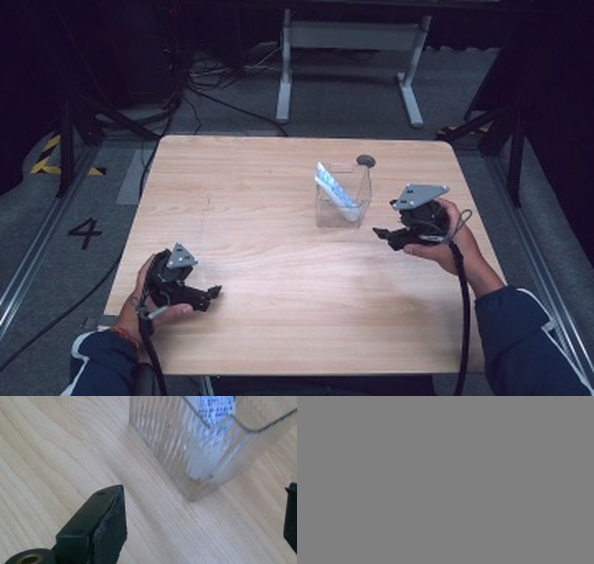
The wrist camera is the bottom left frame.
Q: Given pixel (275,547) and pixel (216,473), return the one farther from the camera.
A: Pixel (275,547)
Q: Given pixel (261,417) and pixel (79,542), return the one farther from the camera.
A: Pixel (261,417)
Q: Given pixel (156,491) and pixel (276,428), return the one farther from the camera.
A: Pixel (156,491)
Q: What's the depth of pixel (59,559) in this frame? Report lengths in inches. A rough figure will do.
A: 3 in
Q: how far is pixel (275,547) from pixel (216,473) in real life
Report lengths in inches. A rough figure will do.
A: 4 in
Q: How much is the distance from pixel (59,559) to pixel (276,428)? Report lengths in inches. A rough figure will do.
A: 5 in
Q: Estimate the distance that separates pixel (156,491) and pixel (79,542). Report lengths in inches. A rough figure will do.
A: 6 in
